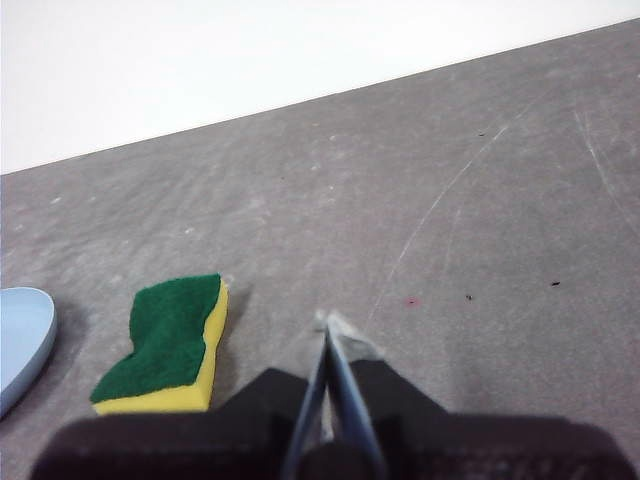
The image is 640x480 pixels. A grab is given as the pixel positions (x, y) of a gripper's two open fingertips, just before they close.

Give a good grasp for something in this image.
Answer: [[128, 347], [241, 316]]

